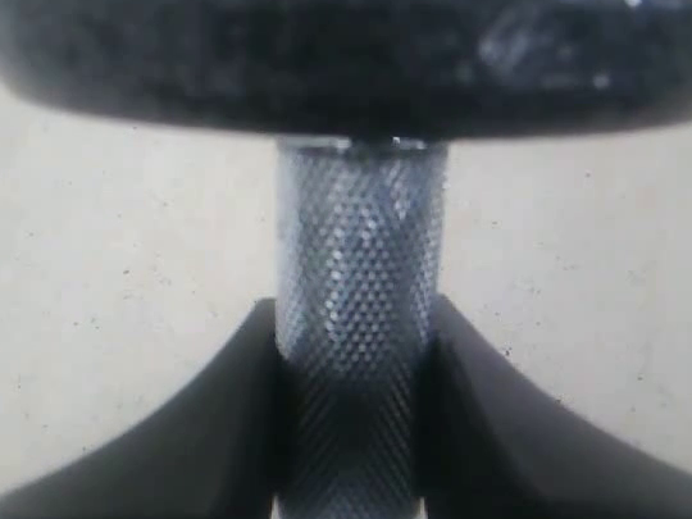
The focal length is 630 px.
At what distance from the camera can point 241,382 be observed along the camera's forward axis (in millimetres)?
91

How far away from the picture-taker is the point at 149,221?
257 millimetres

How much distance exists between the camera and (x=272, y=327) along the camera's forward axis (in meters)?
0.109

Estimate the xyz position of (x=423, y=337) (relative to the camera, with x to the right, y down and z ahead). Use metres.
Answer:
(0.012, 0.012, 0.100)

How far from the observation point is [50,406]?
24.3 cm

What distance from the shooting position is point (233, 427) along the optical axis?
78mm

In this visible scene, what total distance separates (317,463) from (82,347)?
17.6cm

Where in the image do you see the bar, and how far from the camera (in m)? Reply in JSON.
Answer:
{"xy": [359, 276], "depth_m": 0.091}

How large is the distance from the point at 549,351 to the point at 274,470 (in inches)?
5.26

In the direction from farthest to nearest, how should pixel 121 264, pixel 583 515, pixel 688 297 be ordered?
pixel 121 264 → pixel 688 297 → pixel 583 515

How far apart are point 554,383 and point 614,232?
56mm

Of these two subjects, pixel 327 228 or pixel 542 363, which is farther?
pixel 542 363

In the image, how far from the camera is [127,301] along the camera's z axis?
0.248m

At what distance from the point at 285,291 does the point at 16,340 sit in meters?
0.199

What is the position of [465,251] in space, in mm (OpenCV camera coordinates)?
(43, -3, 226)

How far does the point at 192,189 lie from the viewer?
25.7cm

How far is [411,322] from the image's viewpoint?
96mm

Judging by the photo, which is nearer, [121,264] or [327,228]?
[327,228]
